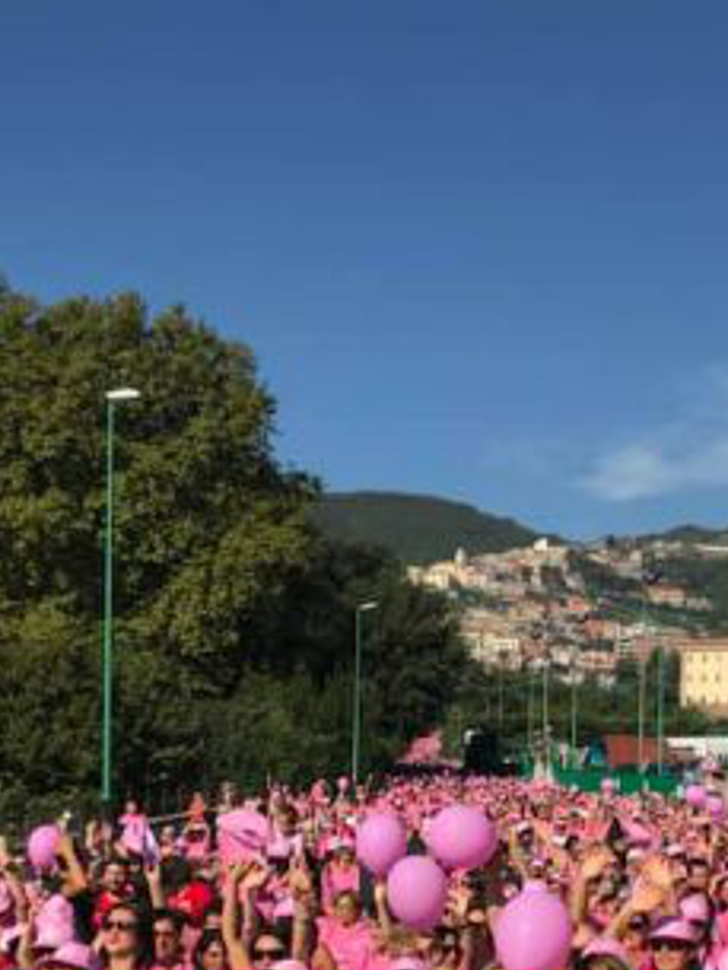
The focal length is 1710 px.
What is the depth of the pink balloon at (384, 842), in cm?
918.8
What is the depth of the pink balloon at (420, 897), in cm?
754.9
